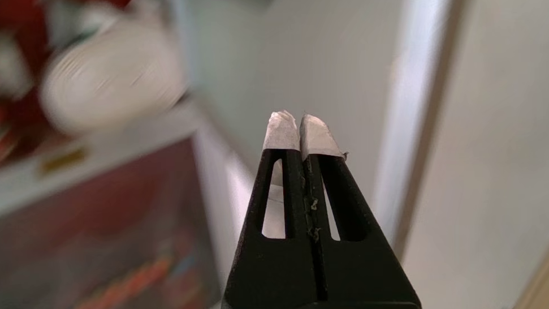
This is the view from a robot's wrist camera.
Between the surface at (77, 130) and the surface at (178, 305), the lens is nearest to the surface at (77, 130).
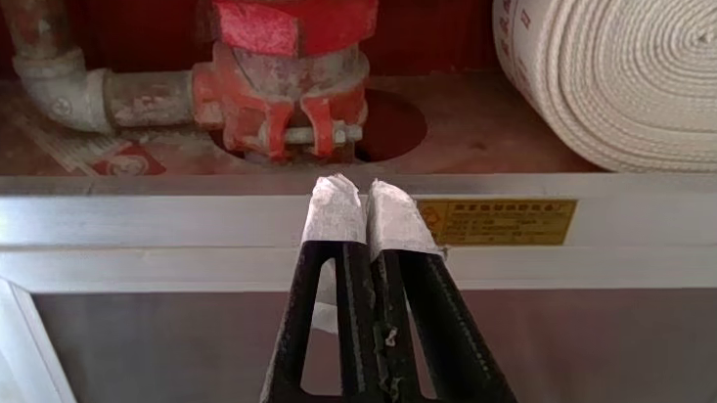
Between the surface at (712, 46) and the surface at (126, 28), the lens is nearest to the surface at (712, 46).
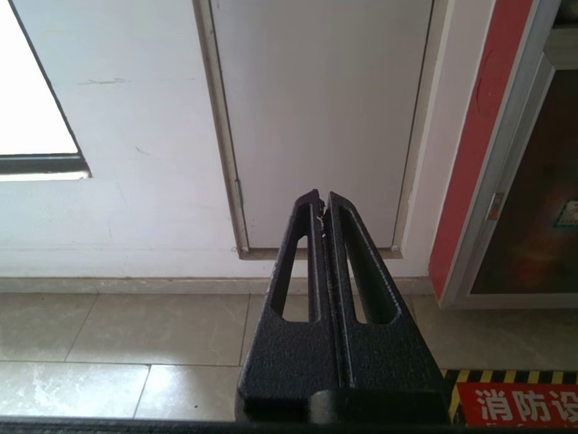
Between the surface at (34, 124) and the surface at (9, 279), the lens is nearest to the surface at (34, 124).
